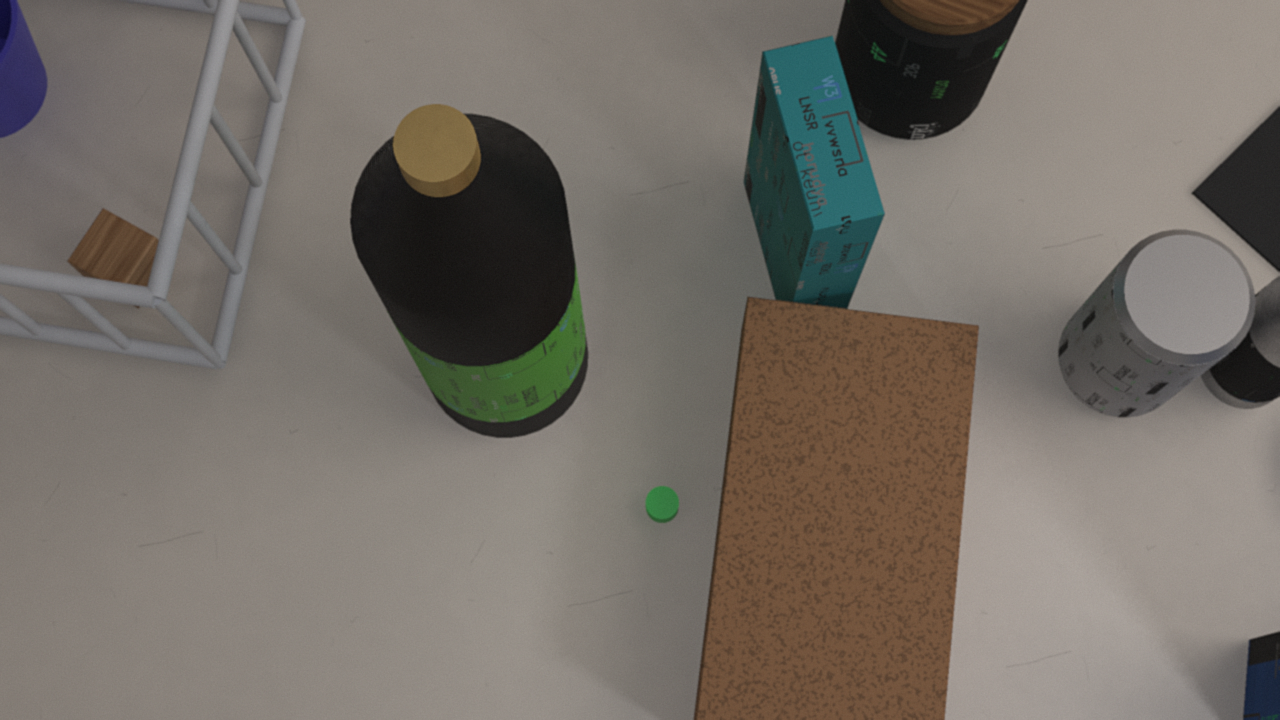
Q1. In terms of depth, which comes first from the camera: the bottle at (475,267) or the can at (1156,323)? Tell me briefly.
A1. The bottle, I think.

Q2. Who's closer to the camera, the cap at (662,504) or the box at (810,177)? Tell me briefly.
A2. Closer: the box

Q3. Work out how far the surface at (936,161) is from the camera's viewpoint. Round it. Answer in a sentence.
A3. I'd estimate 95 centimetres.

